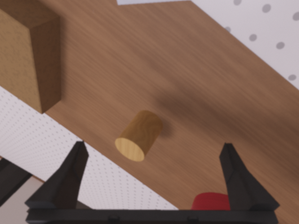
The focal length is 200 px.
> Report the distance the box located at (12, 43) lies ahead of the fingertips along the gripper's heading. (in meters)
Looks like 0.069 meters.
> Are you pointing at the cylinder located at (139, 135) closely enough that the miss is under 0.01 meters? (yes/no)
No
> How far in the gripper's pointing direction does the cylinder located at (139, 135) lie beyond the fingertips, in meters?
Estimated 0.026 meters.
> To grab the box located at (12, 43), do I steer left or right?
left
